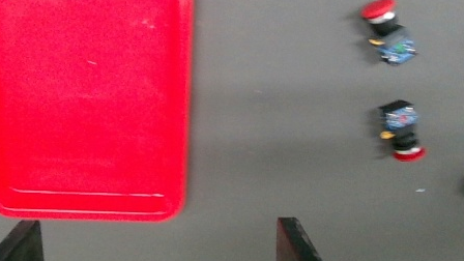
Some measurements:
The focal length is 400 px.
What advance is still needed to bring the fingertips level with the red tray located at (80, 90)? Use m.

Looks like 0.357 m.

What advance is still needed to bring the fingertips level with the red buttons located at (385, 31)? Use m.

Looks like 0.332 m.

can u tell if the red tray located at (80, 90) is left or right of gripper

Hmm, left.

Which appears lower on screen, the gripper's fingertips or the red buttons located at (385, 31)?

In the 2D image, the gripper's fingertips appear lower than the red buttons located at (385, 31).

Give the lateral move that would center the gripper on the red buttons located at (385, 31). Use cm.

It comes to 25.2 cm to the right.

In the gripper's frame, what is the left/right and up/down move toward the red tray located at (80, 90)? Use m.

Go 0.127 m to the left and 0.035 m up.

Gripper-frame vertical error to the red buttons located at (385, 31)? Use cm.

Shift 10.9 cm up.

